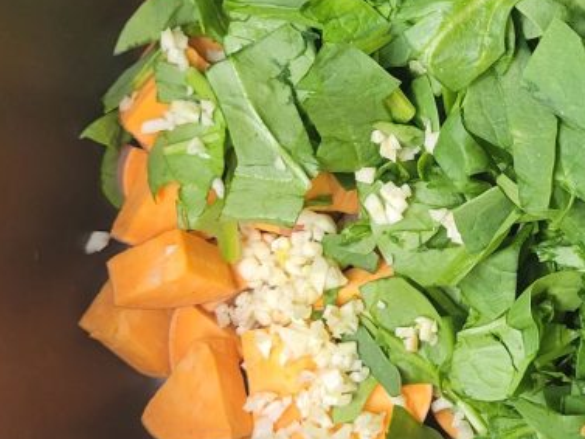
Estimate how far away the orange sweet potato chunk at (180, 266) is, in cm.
33.0
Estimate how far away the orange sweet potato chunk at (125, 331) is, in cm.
34.2
